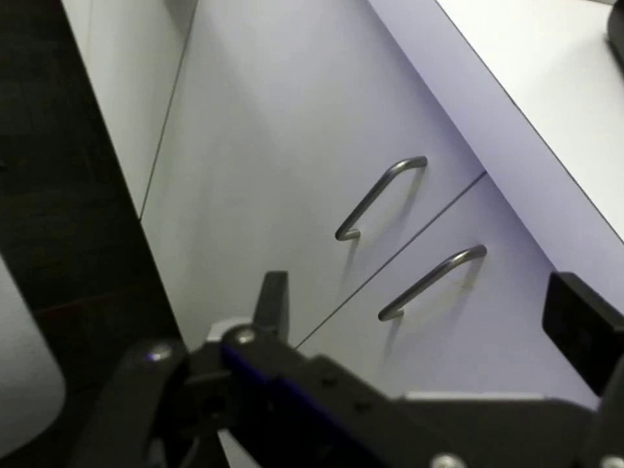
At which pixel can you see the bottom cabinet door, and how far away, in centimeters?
(511, 344), 32.5 centimeters

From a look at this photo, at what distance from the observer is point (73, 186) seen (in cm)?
120.0

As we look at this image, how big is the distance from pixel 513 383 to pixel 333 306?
0.21 m

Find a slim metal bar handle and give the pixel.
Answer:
[430, 278]

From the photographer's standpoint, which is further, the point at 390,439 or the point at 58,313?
the point at 58,313

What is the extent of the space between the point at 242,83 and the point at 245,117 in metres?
0.04

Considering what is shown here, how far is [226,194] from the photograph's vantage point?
664mm

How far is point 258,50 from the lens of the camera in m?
0.53

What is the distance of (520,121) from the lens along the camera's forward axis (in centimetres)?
26.8

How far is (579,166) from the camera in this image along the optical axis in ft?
0.84

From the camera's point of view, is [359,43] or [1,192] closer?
[359,43]

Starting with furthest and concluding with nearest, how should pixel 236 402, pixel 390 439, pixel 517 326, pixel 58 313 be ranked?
pixel 58 313 → pixel 517 326 → pixel 236 402 → pixel 390 439

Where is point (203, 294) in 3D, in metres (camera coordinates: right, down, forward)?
(-0.184, 0.103, 0.811)

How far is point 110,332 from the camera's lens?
104.4 centimetres

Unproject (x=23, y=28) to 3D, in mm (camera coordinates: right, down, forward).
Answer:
(-840, -597, 1418)

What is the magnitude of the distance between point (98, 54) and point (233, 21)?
0.64 metres

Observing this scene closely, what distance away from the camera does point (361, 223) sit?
0.43 metres

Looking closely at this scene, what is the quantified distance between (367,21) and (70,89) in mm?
1242

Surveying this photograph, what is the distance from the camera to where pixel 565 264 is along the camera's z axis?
26.0 cm

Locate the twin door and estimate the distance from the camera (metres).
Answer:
(270, 142), 0.542 metres
